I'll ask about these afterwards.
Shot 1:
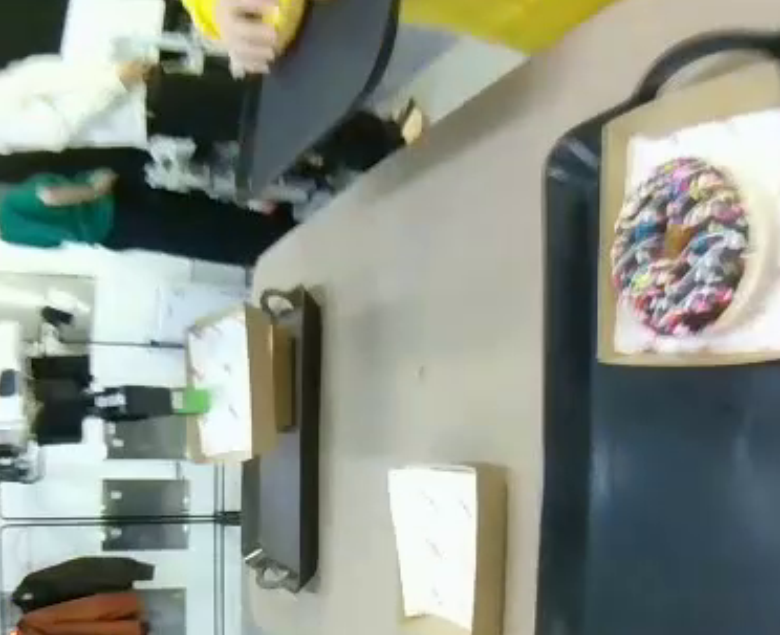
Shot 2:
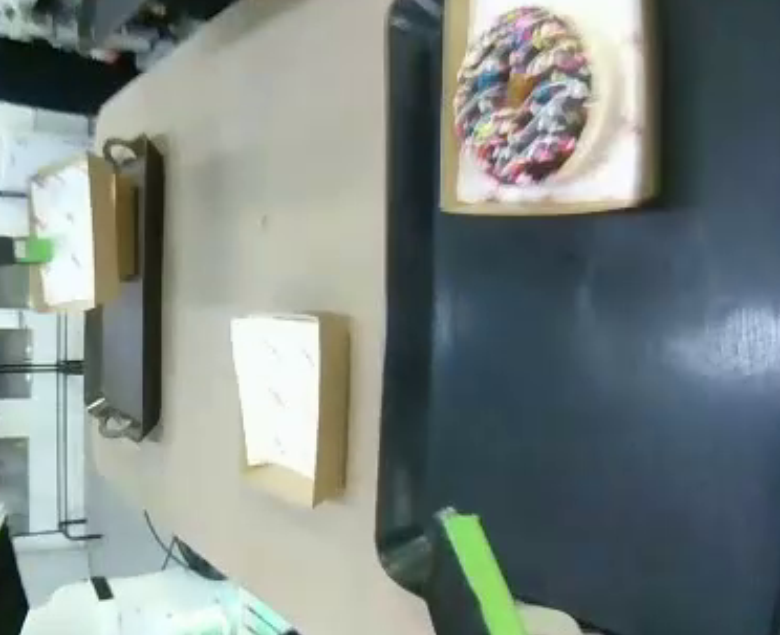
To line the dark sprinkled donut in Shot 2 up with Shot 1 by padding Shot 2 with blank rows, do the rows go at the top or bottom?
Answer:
top
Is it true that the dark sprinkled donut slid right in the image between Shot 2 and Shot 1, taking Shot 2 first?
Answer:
yes
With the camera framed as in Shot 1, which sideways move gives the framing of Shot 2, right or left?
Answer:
right
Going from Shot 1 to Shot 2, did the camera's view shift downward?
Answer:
yes
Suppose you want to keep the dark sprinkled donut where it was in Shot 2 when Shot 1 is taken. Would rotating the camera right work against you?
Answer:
no
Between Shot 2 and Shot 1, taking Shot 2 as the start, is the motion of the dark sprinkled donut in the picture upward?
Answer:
no
